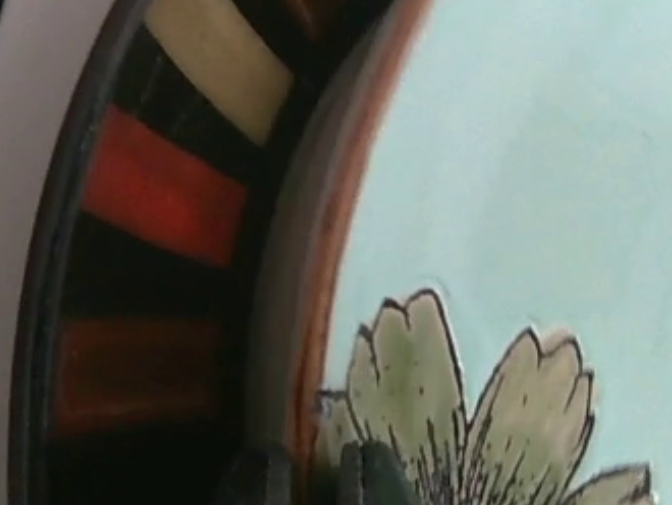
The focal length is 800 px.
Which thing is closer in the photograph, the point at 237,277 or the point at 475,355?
the point at 237,277

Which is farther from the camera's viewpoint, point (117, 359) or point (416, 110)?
point (416, 110)

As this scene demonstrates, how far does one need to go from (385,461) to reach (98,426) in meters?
0.036

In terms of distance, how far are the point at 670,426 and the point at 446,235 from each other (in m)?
0.078

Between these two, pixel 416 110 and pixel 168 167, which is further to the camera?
pixel 416 110

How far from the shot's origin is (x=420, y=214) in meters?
0.135

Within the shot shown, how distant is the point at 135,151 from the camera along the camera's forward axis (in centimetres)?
10.1

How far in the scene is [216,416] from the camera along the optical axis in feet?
0.364

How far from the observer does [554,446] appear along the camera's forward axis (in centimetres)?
15.2

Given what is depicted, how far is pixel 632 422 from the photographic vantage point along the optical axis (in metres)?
0.172

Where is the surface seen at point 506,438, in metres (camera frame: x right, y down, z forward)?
(0.029, 0.032, 0.140)

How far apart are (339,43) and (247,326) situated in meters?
0.049

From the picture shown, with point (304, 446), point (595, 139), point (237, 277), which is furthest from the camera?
point (595, 139)

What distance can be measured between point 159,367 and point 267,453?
2.4 centimetres

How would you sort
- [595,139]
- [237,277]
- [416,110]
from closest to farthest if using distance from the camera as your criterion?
[237,277] < [416,110] < [595,139]

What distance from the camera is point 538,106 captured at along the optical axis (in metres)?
0.157

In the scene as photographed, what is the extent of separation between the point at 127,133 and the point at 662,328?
0.435ft

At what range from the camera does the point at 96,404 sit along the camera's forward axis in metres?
0.098

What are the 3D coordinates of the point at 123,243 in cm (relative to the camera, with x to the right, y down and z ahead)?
(-2.7, -0.1, 10.1)

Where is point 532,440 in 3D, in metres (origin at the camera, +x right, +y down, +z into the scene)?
(0.035, 0.033, 0.146)

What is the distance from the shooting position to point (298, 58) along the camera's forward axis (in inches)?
4.83

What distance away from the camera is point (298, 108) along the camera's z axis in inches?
4.85
